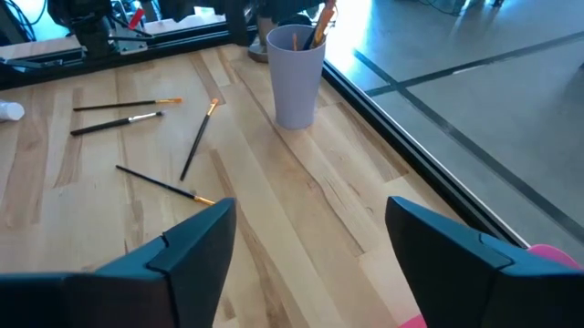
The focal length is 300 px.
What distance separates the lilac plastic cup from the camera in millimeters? 378 millimetres.
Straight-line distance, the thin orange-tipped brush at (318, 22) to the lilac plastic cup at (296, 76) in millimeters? 69 millimetres.
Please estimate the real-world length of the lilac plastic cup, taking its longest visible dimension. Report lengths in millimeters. 143 millimetres.
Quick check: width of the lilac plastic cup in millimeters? 67 millimetres.
